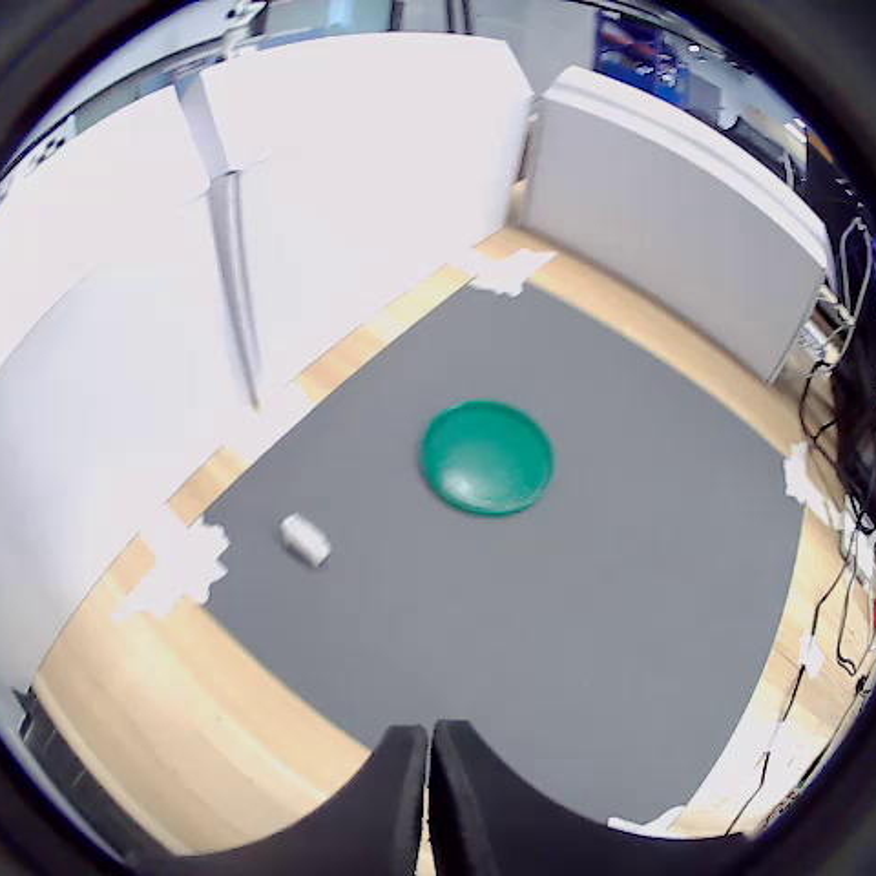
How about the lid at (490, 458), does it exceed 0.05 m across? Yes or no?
yes
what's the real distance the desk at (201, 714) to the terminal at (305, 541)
0.130 m
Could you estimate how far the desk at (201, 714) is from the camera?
0.227 m
